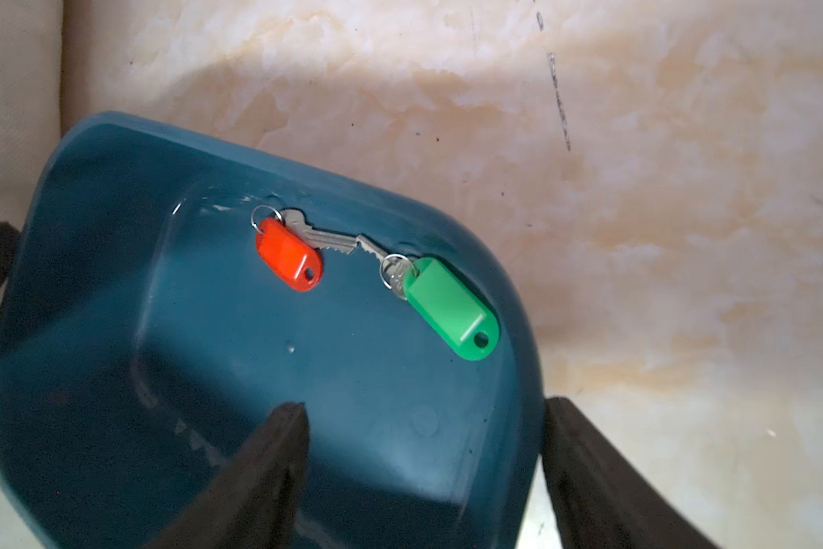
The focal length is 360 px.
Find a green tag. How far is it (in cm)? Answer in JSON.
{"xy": [442, 300], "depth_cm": 15.6}
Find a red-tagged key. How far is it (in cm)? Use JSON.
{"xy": [293, 260], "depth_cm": 18.6}
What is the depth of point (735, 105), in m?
0.134
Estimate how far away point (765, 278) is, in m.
0.125
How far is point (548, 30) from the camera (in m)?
0.162
